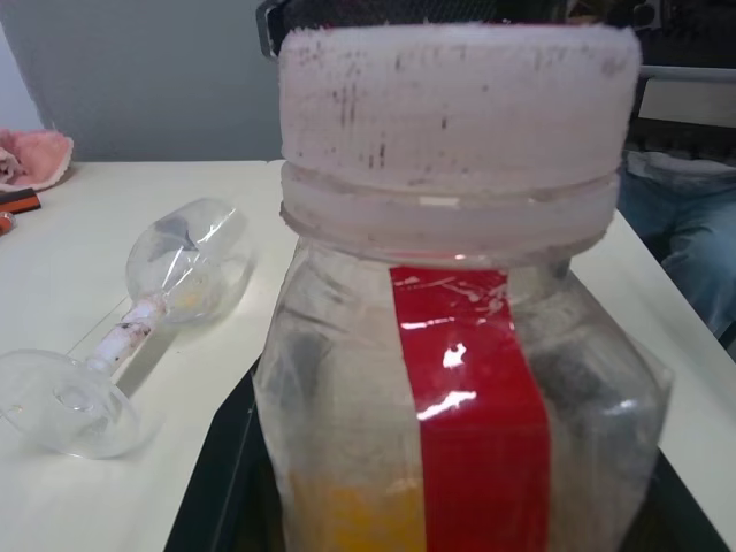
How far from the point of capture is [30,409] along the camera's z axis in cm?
20.5

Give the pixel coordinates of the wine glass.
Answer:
(173, 289)

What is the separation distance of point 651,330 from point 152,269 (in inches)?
12.55

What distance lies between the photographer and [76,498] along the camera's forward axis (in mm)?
199

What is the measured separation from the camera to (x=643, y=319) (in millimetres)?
300

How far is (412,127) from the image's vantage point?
63mm

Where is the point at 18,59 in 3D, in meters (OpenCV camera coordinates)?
(-0.482, -0.307, 0.620)

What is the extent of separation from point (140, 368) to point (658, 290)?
1.177 feet

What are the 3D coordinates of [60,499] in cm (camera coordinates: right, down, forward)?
(-13.6, 9.8, 19.9)

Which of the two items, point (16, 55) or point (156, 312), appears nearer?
point (156, 312)

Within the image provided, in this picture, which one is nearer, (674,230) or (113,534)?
(113,534)

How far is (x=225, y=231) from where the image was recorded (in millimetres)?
320

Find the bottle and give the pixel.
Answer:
(460, 346)

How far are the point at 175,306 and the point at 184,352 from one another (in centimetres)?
3.0

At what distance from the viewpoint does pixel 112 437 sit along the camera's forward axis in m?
0.210

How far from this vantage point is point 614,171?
65 mm

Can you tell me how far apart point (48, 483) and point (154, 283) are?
0.115m

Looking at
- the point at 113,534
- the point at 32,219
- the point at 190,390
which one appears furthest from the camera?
the point at 32,219

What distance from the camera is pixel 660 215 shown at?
902mm
